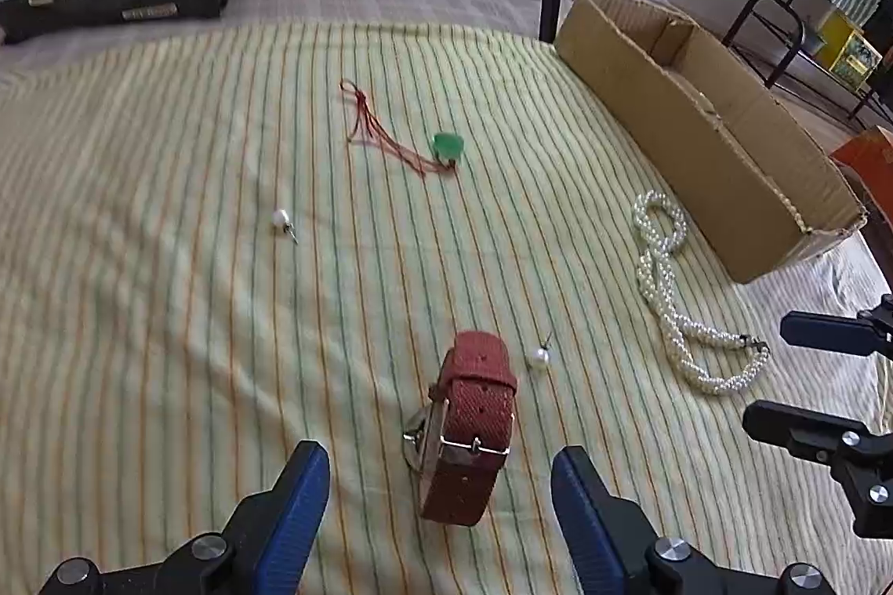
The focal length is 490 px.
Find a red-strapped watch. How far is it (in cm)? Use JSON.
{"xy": [466, 425], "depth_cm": 13.2}
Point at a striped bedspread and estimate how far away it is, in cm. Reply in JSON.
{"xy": [82, 307], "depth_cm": 16.5}
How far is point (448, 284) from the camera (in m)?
0.213
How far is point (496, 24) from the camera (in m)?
0.363
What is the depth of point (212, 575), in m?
0.065
